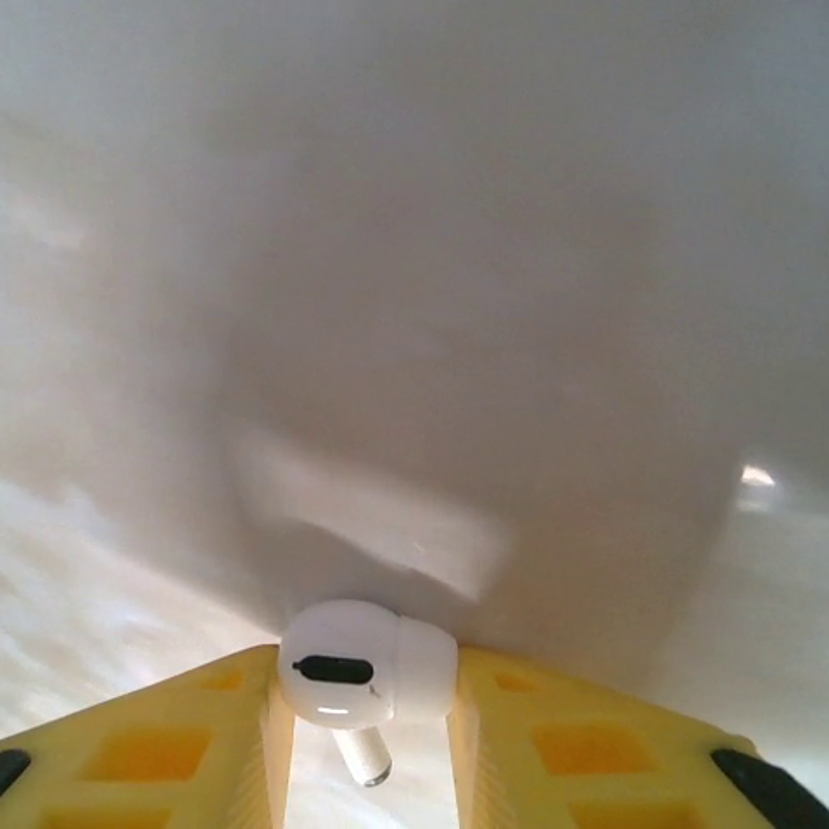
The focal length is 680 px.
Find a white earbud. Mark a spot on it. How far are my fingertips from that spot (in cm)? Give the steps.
Where the fingertips would meet: at (374, 678), depth ≈ 9.3 cm
White earbud: at (351, 665), depth ≈ 8.4 cm
Forward = object depth - fingertip depth = 8.4 - 9.3 = -0.9 cm
Right of the fingertips ≈ -0.3 cm
Down from the fingertips ≈ -0.5 cm
Distance = sqrt(forward^2 + right^2 + down^2) = sqrt((-0.9)^2 + (-0.3)^2 + (-0.5)^2) = 1.1 cm
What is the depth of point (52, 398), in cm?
8.4
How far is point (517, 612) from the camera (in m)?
0.083
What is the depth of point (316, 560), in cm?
8.7
